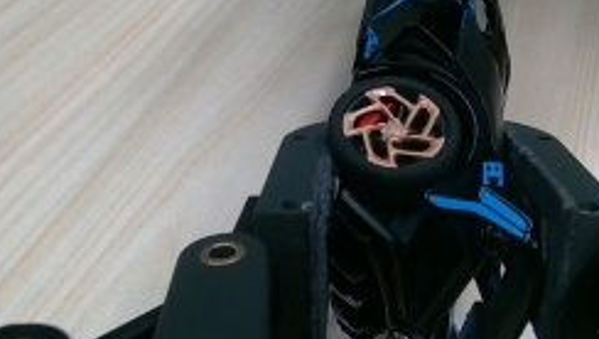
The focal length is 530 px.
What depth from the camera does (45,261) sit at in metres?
0.15

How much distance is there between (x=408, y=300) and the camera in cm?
8.7

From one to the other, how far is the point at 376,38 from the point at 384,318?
1.99 inches

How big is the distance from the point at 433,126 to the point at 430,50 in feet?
0.06

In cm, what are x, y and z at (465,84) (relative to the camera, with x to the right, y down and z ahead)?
(3.0, -1.5, 9.2)

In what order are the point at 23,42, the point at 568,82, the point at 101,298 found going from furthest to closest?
the point at 23,42 > the point at 568,82 > the point at 101,298

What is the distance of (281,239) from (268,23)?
5.55 inches

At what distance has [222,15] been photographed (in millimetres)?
202

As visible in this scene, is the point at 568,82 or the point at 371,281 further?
the point at 568,82

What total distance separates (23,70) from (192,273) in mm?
154

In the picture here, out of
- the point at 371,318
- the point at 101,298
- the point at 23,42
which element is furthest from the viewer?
the point at 23,42

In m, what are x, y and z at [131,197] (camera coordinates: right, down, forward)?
(-0.047, 0.008, 0.160)

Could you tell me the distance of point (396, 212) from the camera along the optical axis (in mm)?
86

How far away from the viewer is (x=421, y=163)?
8.2cm

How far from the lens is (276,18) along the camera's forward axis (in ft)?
0.66

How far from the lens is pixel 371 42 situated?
0.322ft

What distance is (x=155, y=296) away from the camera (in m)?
0.14

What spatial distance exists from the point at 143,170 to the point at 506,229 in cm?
11.7

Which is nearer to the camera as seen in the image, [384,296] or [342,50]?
[384,296]

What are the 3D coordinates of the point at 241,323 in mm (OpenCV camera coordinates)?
(-6, 16, 59)

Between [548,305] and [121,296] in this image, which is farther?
[121,296]

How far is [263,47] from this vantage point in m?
0.19

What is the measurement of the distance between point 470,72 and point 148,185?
103 mm
